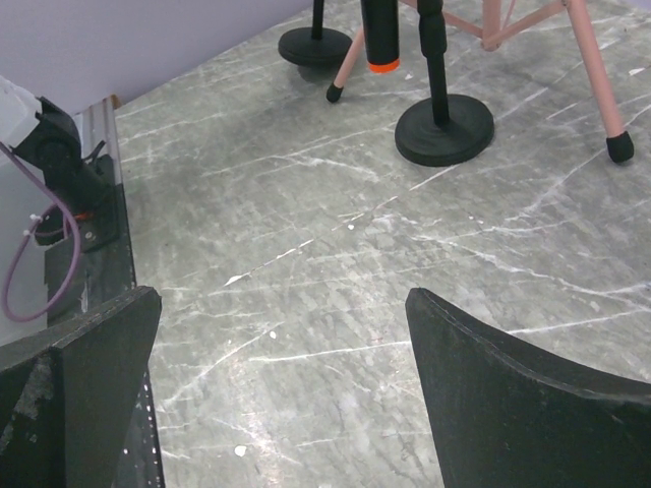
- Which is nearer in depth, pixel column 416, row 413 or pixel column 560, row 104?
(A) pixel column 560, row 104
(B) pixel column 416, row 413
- (B) pixel column 416, row 413
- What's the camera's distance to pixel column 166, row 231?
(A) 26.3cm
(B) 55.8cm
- (B) 55.8cm
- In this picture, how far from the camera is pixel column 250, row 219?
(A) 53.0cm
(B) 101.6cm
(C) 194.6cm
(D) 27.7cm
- (A) 53.0cm
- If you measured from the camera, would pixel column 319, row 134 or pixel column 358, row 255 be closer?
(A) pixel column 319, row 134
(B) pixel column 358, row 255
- (B) pixel column 358, row 255
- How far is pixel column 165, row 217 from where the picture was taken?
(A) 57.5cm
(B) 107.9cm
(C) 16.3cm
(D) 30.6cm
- (A) 57.5cm
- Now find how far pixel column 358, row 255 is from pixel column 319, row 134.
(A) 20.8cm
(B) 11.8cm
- (A) 20.8cm
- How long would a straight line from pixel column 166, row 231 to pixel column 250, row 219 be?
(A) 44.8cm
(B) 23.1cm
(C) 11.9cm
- (C) 11.9cm
